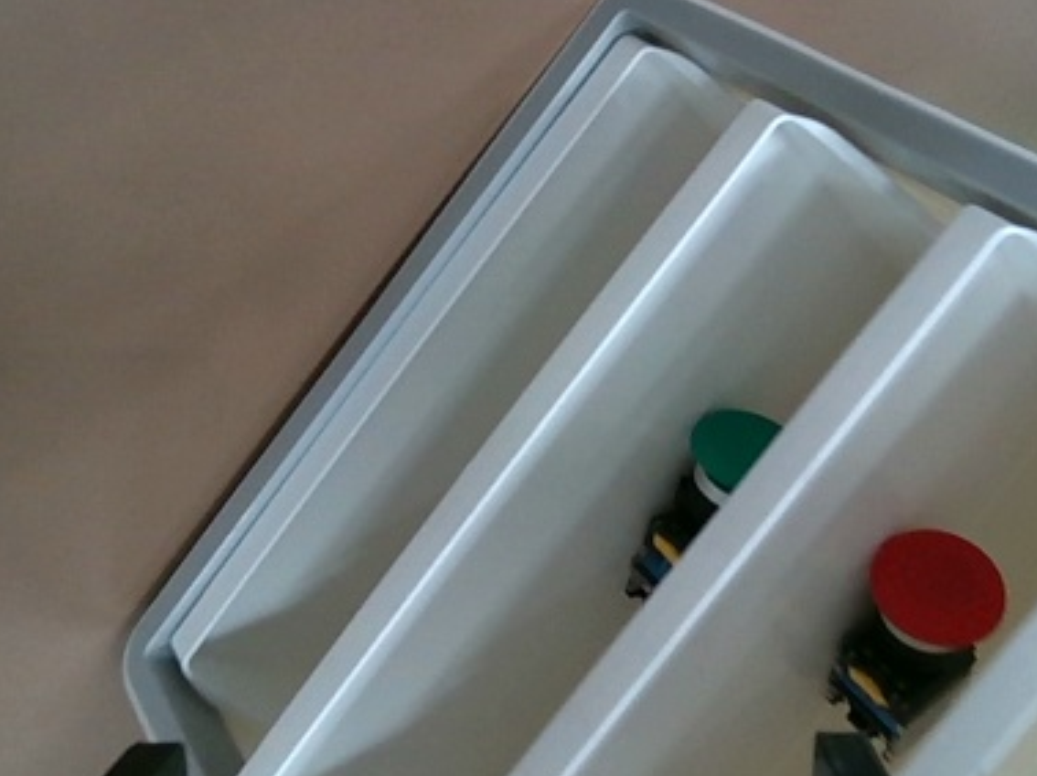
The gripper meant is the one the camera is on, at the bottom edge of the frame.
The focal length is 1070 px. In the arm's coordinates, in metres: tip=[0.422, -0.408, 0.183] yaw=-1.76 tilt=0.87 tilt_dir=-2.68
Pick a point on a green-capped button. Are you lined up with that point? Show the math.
Green-capped button: pixel (733, 437)
Going straight down, the gripper lands at: (113, 214)
Gap right in the image ≈ 0.133 m
Gap up in the image ≈ -0.081 m
Image right, in the arm's axes = (cos(yaw), sin(yaw)) = (cos(-1.76), sin(-1.76)) = (-0.188, -0.982)
Image up, in the arm's axes = (-sin(yaw), cos(yaw)) = (0.982, -0.188)
Move = gap right × image right + gap up × image up = 0.133 × (-0.188, -0.982) + (-0.081) × (0.982, -0.188) = (-0.105, -0.115) m
Goal = tip + move = (0.422, -0.408) + (-0.105, -0.115) = (0.317, -0.523) m
Length of the move = √((-0.105)² + (-0.115)²) = 0.156 m
Lined up (within 0.02 m)? 0.156 ≥ 0.02, so no
